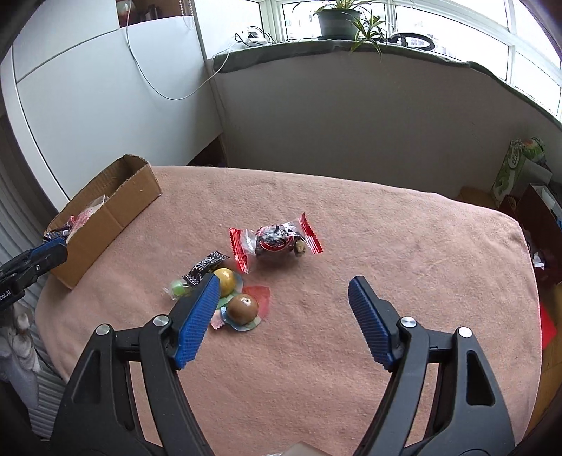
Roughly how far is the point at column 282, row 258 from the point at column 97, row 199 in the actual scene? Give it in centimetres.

34.7 centimetres

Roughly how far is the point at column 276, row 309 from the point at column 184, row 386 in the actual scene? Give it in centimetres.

11.5 centimetres

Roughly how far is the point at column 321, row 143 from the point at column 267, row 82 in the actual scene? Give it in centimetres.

27.6 centimetres

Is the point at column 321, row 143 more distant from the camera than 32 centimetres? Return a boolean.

true

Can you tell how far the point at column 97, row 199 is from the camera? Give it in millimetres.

282 millimetres

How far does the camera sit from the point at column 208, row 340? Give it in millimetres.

166 millimetres

